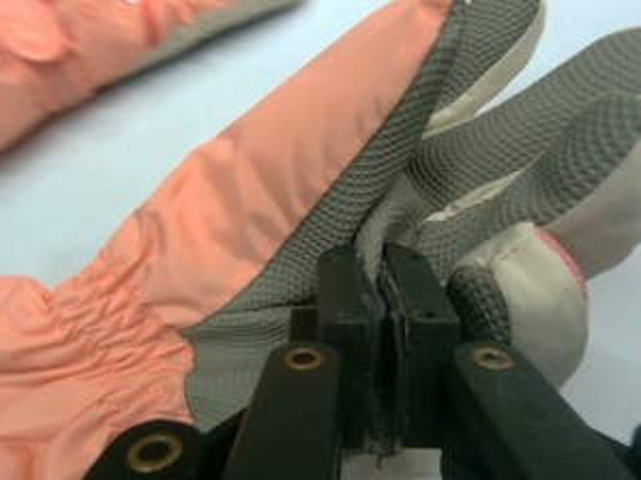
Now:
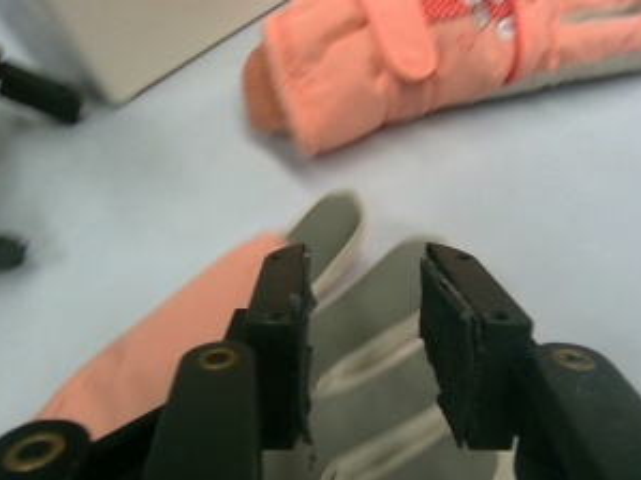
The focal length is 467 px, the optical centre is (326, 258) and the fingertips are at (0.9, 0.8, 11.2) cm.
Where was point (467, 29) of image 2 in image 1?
[90, 1]
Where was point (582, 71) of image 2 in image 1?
[222, 19]
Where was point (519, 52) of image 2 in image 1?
[150, 12]
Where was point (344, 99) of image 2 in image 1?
out of view
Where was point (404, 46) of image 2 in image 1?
[20, 29]
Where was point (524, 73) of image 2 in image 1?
[163, 32]
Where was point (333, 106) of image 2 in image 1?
out of view
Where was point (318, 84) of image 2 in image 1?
out of view
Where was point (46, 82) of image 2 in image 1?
out of view
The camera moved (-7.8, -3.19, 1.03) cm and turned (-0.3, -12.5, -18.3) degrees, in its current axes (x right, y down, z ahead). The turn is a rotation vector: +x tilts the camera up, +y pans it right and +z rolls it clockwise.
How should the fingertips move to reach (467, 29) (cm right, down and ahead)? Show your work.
Same point in image 1: (90, 1)
Lens distortion: small
With the camera's turn undone = (90, 1) rotated by (0.3, 12.5, 18.3) degrees = (289, -28)
Disparity in x = 289 - 467 = -178 px
Pixels from centre = 289 - 326 = -37 px
Depth = (focal length * move right - pixels from centre * move ahead) / disparity = (467 * (-7.8) - (-37) * 1.03) / (-178) = (-3642.6 - (-38.11)) / (-178) = -3604.49 / (-178) = 20.2 cm
Right of the camera = (x - centre x) * depth / focal length = (467 - 326) * 20.2 / 467 = 6.1 cm
Down from the camera = (y - centre y) * depth / focal length = (29 - 258) * 20.2 / 467 = -9.9 cm
Offset = (right, down, depth) - fingertips = (6.1, -9.9, 20.2) - (0.9, 0.8, 11.2) = (5.2, -10.7, 9.0) cm
Would the fingertips close on that exact spot? no
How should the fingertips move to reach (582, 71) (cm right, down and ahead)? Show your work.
Same point in image 1: (222, 19)
Lens distortion: small
With the camera's turn undone = (222, 19) rotated by (0.3, 12.5, 18.3) degrees = (403, 13)
Disparity in x = 403 - 582 = -179 px
Pixels from centre = 403 - 326 = 77 px
Depth = (focal length * move right - pixels from centre * move ahead) / disparity = (467 * (-7.8) - 77 * 1.03) / (-179) = (-3642.6 - 79.31) / (-179) = -3721.91 / (-179) = 20.8 cm
Right of the camera = (x - centre x) * depth / focal length = (582 - 326) * 20.8 / 467 = 11.4 cm
Down from the camera = (y - centre y) * depth / focal length = (71 - 258) * 20.8 / 467 = -8.3 cm
Offset = (right, down, depth) - fingertips = (11.4, -8.3, 20.8) - (0.9, 0.8, 11.2) = (10.5, -9.1, 9.6) cm
Would the fingertips close on that exact spot? no
